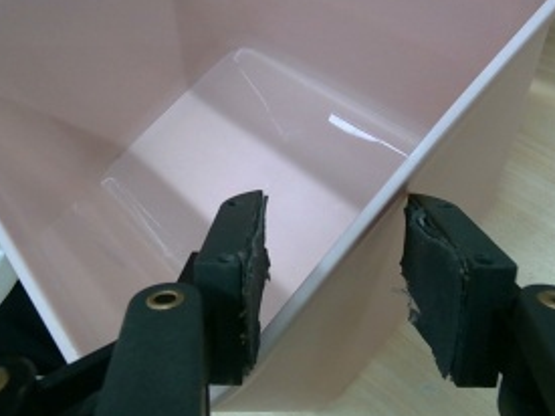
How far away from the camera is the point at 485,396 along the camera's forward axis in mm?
178

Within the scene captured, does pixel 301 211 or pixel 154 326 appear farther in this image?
pixel 301 211

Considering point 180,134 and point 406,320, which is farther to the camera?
point 180,134

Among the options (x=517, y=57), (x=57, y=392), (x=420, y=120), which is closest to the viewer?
(x=57, y=392)

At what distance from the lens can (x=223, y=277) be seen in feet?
0.24

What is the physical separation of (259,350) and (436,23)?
0.15 metres

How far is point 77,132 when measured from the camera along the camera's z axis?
26.3cm

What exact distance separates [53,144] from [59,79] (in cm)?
3.7

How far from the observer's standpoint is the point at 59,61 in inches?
9.25

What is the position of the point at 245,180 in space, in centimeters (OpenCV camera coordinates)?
(-1.8, -1.6, 25.6)

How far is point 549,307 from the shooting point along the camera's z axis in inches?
2.49

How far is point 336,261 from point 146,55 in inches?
9.18

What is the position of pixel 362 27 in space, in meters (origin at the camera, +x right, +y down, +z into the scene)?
(0.042, -0.089, 0.211)

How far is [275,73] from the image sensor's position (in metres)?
0.28

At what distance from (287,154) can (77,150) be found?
0.417 ft

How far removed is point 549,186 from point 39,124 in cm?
26.6

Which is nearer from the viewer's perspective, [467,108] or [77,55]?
[467,108]

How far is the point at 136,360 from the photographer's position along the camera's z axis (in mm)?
58

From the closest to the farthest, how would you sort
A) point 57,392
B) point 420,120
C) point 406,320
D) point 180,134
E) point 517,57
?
point 57,392, point 517,57, point 406,320, point 420,120, point 180,134

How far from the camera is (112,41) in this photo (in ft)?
0.81

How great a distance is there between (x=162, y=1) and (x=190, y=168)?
99 mm

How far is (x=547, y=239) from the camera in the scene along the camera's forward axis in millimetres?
195

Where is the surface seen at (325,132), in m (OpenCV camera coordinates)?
(0.028, -0.044, 0.252)
